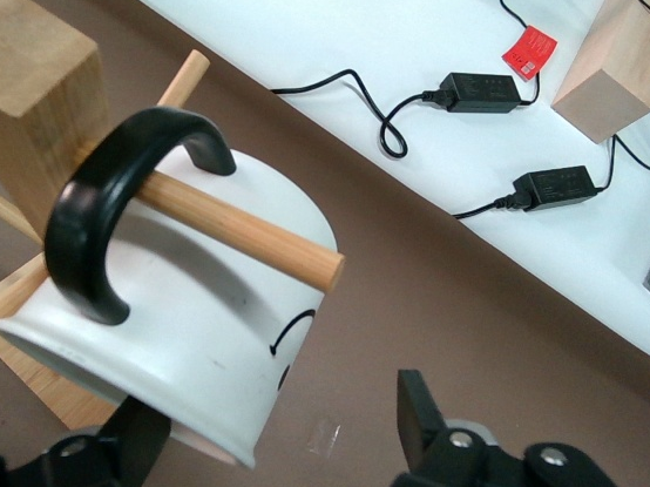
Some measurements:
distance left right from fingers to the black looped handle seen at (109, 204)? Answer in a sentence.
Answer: The lateral shift required before the jaws line up with the black looped handle seen at (109, 204) is 1.4 in to the left.
